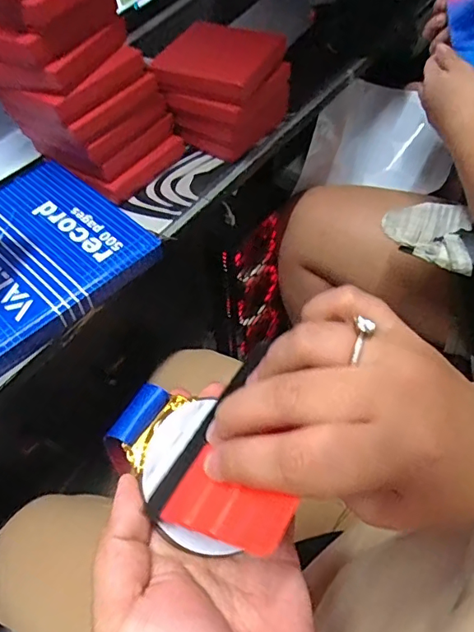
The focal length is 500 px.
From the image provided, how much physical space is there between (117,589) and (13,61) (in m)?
0.436

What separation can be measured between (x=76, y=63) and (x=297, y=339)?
0.383m

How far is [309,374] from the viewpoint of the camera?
189 millimetres

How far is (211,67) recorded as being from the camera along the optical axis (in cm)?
51.5

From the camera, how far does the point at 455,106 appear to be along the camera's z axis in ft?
1.771

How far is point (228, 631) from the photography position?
18.9 cm

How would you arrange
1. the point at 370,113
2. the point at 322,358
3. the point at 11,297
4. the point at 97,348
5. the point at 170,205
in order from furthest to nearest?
the point at 370,113 > the point at 97,348 > the point at 170,205 > the point at 11,297 > the point at 322,358

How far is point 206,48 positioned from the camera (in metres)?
0.532

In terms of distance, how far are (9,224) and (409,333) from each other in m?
0.415

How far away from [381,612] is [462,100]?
496 mm

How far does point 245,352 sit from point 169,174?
1.457ft

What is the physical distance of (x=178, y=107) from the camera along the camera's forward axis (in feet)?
1.768

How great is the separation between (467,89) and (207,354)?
0.423 m

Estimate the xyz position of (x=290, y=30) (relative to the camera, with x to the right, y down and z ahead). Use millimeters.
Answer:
(86, -453, 801)

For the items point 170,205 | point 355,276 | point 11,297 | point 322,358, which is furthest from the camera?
point 355,276

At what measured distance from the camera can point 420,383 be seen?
0.180 metres

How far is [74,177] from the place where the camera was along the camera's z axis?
51.4 cm

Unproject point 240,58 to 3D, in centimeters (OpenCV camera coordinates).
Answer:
(0.4, -26.4, 51.6)

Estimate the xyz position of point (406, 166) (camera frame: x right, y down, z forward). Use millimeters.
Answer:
(304, -269, 906)

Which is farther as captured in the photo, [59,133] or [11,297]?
[59,133]

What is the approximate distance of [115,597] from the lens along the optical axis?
0.185 m

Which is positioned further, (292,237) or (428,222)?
(292,237)

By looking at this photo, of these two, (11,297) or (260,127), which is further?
(260,127)
